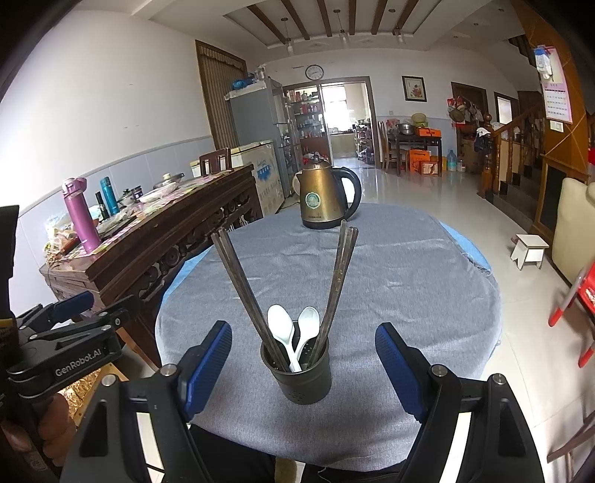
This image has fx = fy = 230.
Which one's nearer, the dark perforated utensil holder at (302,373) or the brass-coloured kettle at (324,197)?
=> Between the dark perforated utensil holder at (302,373) and the brass-coloured kettle at (324,197), the lens is nearest to the dark perforated utensil holder.
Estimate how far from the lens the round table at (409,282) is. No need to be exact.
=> The picture puts the round table at (409,282) at a depth of 45 cm.
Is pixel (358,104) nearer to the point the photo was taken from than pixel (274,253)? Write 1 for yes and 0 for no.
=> 0
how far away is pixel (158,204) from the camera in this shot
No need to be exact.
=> The depth of pixel (158,204) is 69 cm.
